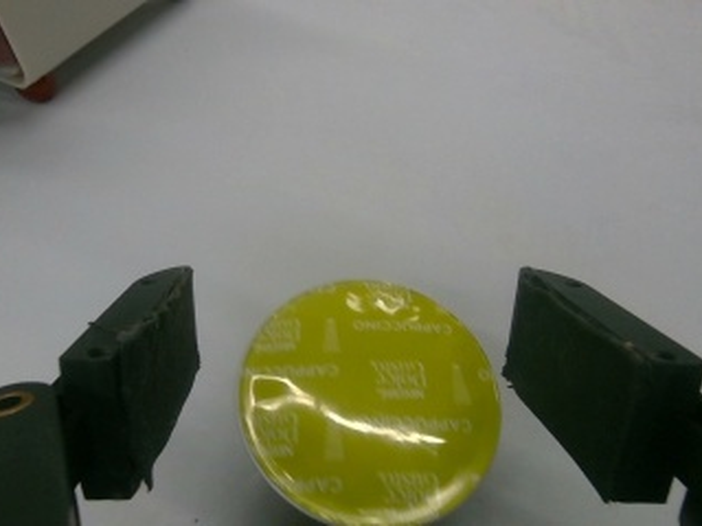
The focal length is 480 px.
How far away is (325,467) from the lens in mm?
87

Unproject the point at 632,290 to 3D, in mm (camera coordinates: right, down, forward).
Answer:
(94, 9, 168)

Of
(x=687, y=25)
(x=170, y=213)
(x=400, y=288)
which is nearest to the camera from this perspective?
(x=400, y=288)

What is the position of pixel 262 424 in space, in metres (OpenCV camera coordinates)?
(-0.017, 0.031, 0.092)

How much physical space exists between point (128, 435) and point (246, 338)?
8.0 centimetres

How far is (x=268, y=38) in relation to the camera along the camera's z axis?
0.846ft

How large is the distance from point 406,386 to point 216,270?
0.284ft

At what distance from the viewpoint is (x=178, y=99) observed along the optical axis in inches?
8.57

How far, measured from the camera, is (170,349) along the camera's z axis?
3.12 inches

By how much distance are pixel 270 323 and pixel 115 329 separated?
0.135 feet

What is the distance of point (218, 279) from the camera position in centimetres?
15.6

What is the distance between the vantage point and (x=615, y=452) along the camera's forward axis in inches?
2.87

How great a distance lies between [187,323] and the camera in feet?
0.286

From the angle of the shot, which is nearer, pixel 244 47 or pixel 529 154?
pixel 529 154

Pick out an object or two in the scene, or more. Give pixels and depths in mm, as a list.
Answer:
- yellow capsule (369,399): 96 mm

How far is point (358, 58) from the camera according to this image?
250 millimetres

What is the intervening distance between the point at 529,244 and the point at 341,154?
8.2 cm

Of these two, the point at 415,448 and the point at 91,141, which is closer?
the point at 415,448
